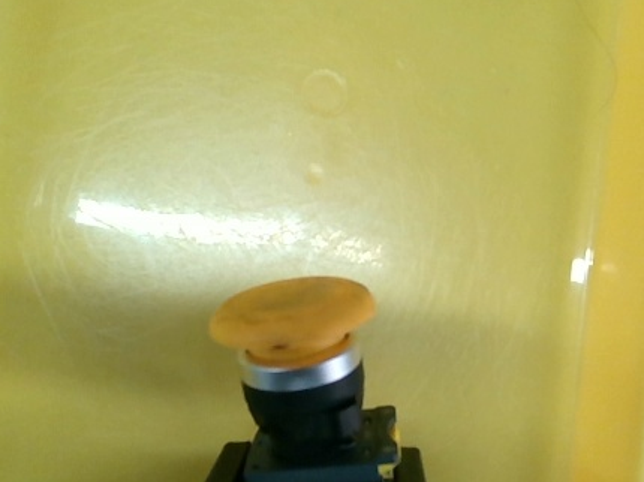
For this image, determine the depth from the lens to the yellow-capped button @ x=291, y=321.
I'd estimate 13.2cm.

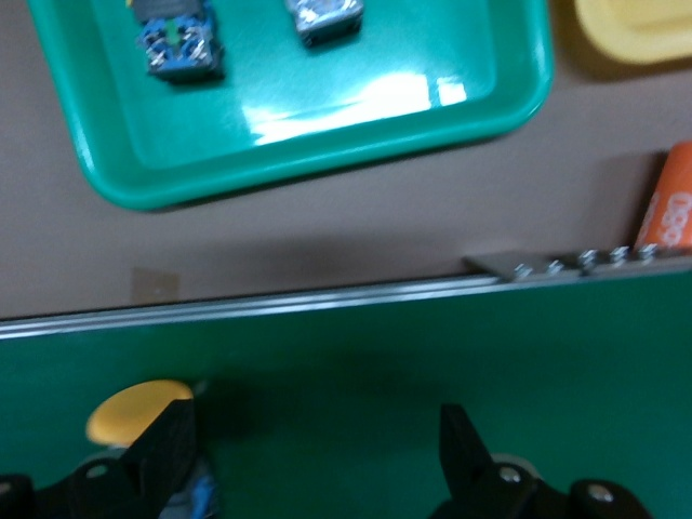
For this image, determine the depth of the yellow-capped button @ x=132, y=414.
I'd estimate 16.8cm.

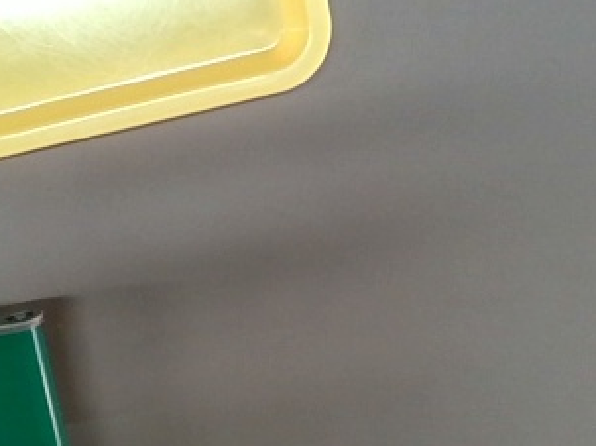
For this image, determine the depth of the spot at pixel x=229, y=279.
I'd estimate 51.2cm.

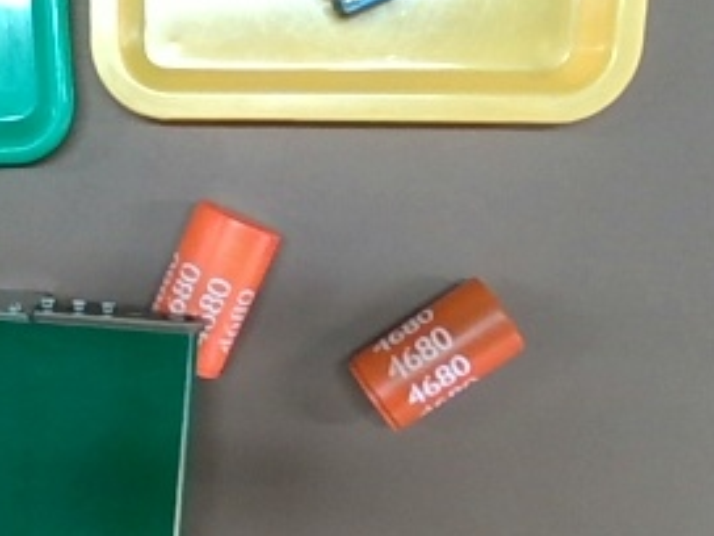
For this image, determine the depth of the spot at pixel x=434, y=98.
I'd estimate 52.2cm.

